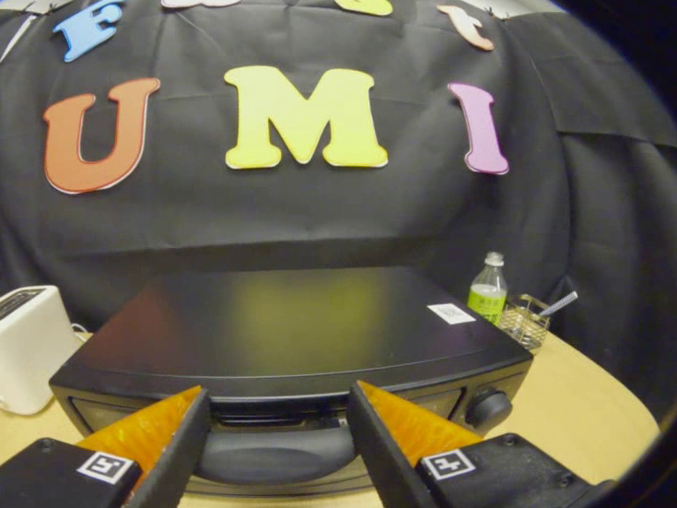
[request] At what distance from the camera does the white square sticker seen at column 105, row 466 appear?
[reply] 4.2 centimeters from the camera.
[request] At what distance from the camera does the toaster oven seen at column 290, row 345 appear?
[reply] 18.8 centimeters from the camera.
[request] At what distance from the camera does the spot at pixel column 367, row 148 appear?
[reply] 62.5 centimeters from the camera.
[request] At what distance from the camera does the spot at pixel column 430, row 231 appear?
[reply] 68.1 centimeters from the camera.
[request] At what distance from the camera does the spot at pixel column 94, row 205 appear?
[reply] 46.7 centimeters from the camera.
[request] At what distance from the camera does the spot at pixel column 267, row 65 appear?
[reply] 56.5 centimeters from the camera.
